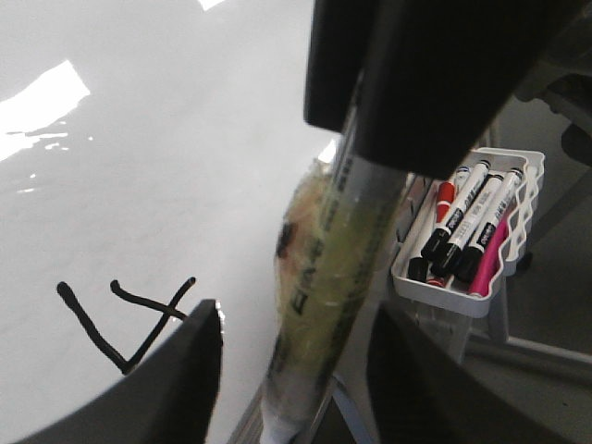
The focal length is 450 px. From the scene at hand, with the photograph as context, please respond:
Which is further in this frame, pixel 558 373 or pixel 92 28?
pixel 558 373

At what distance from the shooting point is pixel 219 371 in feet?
0.35

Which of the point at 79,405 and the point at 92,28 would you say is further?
the point at 92,28

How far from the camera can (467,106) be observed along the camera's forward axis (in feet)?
0.24

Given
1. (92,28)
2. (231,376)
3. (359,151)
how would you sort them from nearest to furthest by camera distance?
(359,151), (231,376), (92,28)

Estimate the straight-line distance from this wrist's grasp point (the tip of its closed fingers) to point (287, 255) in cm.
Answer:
2.1

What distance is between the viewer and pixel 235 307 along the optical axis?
0.20m

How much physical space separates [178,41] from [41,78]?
0.236 feet

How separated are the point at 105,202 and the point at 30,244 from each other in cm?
3.2

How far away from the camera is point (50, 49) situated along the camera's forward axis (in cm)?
20.6

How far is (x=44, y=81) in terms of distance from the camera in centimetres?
19.9

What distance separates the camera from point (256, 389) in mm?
192

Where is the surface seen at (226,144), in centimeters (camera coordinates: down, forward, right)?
(-3.0, 23.3, -3.6)

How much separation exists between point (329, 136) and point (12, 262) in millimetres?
175

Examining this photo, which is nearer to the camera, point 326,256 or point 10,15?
point 326,256

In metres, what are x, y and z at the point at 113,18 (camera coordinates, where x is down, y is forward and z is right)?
(-0.092, 0.228, -0.091)

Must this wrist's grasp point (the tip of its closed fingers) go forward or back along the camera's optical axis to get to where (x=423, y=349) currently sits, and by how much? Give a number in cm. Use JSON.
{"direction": "back", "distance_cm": 2.8}

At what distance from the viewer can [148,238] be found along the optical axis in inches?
7.70

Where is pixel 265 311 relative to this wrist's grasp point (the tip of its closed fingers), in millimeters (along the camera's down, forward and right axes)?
(16, 92, -14)

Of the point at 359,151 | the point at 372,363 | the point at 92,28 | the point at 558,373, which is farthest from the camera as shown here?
the point at 558,373

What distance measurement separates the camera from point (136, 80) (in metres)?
0.22

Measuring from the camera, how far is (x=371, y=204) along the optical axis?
0.08 meters

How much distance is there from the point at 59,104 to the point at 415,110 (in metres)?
0.18

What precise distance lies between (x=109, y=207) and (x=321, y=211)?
0.13 metres

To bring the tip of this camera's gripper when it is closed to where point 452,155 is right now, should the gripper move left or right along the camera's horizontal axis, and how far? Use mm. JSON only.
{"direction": "right", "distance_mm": 27}

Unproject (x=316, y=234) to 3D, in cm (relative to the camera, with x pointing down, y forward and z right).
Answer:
(0.6, 9.1, 0.4)

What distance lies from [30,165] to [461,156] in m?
0.17
